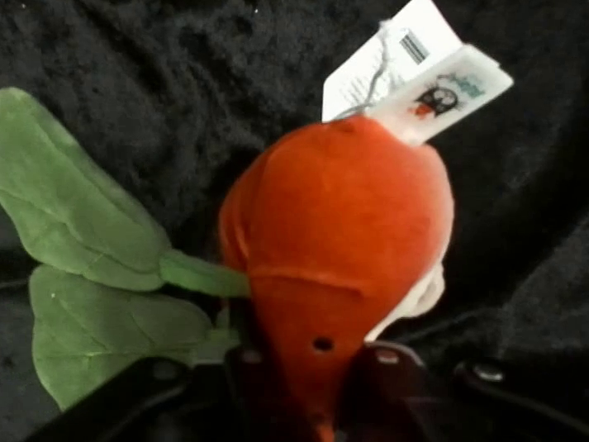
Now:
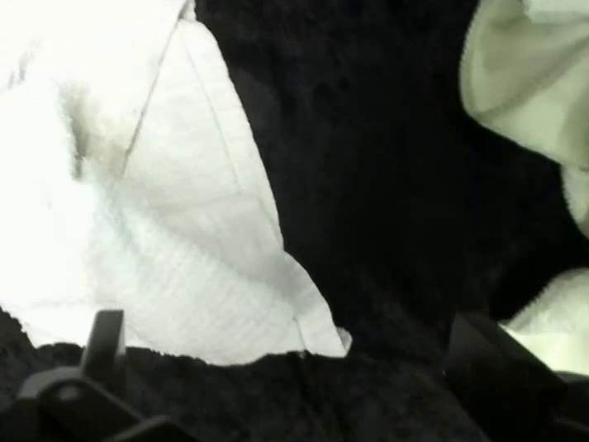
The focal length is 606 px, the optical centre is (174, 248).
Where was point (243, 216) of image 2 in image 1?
out of view
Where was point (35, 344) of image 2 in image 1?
out of view
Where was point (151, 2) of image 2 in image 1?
out of view
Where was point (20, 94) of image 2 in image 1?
out of view
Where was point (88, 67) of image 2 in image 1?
out of view
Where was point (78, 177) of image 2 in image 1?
out of view
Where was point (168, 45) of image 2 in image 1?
out of view
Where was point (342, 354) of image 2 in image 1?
out of view
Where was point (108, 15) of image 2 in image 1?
out of view
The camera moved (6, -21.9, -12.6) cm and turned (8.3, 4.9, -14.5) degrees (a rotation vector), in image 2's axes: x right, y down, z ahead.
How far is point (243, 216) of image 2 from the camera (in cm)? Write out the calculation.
Same point in image 1: out of view, so can't triangulate
Estimated depth ≈ 29.0 cm
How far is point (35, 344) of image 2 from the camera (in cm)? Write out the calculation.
Same point in image 1: out of view, so can't triangulate
Estimated depth ≈ 31.1 cm
